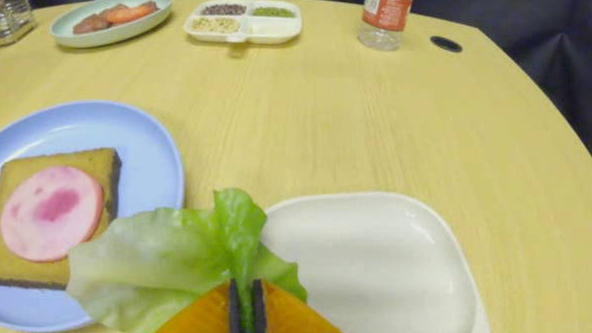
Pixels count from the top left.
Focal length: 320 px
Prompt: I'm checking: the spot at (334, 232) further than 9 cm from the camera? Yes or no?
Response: yes

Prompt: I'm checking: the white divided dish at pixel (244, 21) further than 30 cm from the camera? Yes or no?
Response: yes

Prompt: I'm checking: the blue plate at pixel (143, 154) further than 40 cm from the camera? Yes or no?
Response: no

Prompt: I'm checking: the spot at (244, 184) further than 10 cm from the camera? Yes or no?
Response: yes

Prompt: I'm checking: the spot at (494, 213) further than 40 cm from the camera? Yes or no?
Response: no

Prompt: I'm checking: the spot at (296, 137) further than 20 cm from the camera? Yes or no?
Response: yes

